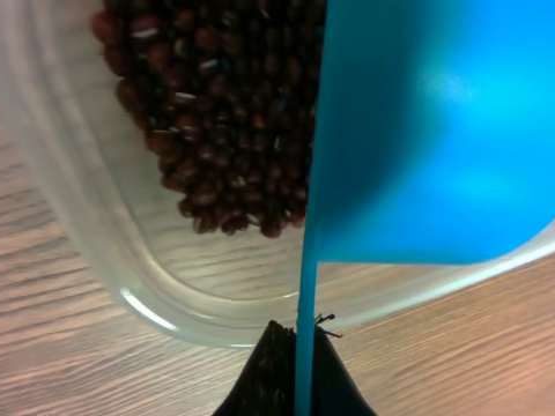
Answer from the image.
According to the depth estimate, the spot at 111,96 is 13.3 cm from the camera.
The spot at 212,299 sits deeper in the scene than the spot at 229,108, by 7.3 cm.
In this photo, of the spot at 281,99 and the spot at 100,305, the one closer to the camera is the spot at 281,99.
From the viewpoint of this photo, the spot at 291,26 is 10.5 cm away.
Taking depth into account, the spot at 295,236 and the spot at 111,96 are 9.6 cm apart.
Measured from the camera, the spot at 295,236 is 17.8 cm away.
